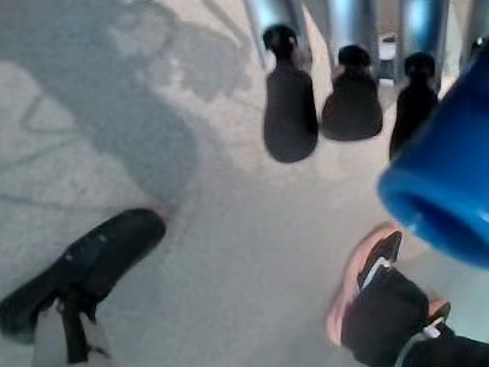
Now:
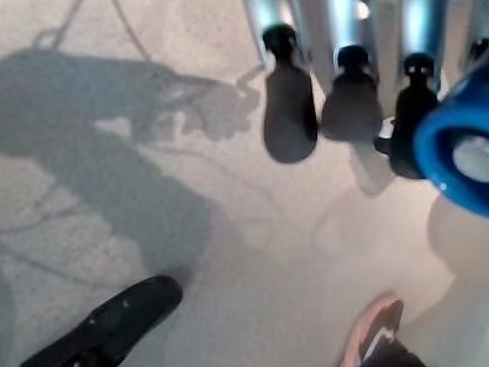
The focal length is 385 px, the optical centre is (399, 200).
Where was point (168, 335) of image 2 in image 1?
[159, 267]
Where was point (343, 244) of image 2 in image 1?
[337, 172]
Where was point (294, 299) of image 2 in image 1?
[288, 229]
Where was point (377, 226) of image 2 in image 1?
[372, 153]
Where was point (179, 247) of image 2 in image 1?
[158, 177]
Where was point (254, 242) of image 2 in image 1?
[241, 171]
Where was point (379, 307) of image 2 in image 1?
[377, 238]
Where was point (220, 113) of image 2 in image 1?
[185, 21]
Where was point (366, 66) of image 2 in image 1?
on the gripper
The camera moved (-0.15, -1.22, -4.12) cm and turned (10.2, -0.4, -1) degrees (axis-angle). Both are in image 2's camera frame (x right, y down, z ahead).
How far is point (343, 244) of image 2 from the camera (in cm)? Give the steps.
Same point in image 1: (337, 172)
Lens distortion: small
With the camera's turn undone = (337, 172) rotated by (-10.2, 0.4, 1) degrees = (339, 240)
Disparity in x = 339 − 343 = -4 px, too small to triangulate
Depth by eye ≈ 75.6 cm
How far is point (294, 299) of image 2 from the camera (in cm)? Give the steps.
Same point in image 1: (288, 229)
Lens distortion: small
With the camera's turn undone = (288, 229) rotated by (-10.2, 0.4, 1) degrees = (287, 297)
Disparity in x = 287 − 294 = -7 px, too small to triangulate
Depth by eye ≈ 71.2 cm
